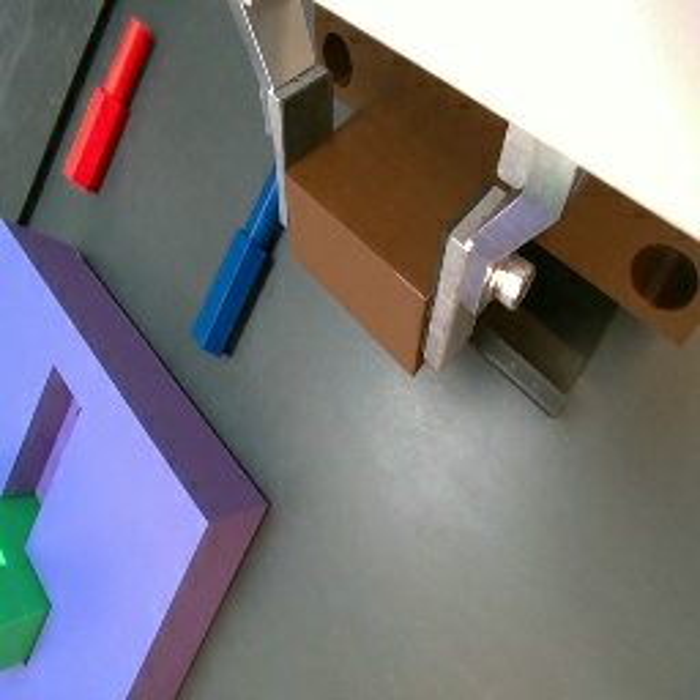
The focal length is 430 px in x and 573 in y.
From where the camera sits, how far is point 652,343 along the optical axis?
0.18 m

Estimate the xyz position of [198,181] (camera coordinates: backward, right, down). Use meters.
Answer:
(-0.288, -0.097, -0.087)

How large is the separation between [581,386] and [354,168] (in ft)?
0.40

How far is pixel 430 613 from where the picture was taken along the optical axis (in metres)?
0.20

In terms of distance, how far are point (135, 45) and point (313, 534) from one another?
0.29 m

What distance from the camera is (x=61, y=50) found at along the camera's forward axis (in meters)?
0.34

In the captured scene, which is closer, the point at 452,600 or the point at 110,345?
the point at 452,600

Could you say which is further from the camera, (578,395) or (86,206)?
(86,206)

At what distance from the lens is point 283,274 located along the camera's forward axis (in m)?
0.25

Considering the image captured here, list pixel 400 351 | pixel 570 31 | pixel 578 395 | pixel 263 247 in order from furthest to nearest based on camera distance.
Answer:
pixel 263 247 → pixel 578 395 → pixel 400 351 → pixel 570 31

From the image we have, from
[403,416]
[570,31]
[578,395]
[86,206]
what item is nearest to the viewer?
[570,31]

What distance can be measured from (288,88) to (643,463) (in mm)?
178

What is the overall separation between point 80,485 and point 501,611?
0.725 ft

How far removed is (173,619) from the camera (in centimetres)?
21.0

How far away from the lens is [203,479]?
8.52 inches

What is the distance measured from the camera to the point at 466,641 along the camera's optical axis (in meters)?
0.20

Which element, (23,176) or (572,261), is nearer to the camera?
(572,261)

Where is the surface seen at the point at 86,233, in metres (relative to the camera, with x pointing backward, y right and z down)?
(-0.333, -0.200, -0.070)

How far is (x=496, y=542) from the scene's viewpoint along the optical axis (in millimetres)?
195

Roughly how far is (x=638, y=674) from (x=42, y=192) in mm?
465

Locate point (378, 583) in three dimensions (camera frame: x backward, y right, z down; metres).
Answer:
(-0.215, 0.019, 0.087)

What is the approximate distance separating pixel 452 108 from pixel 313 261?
0.07m

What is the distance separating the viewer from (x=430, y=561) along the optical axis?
20.6 centimetres
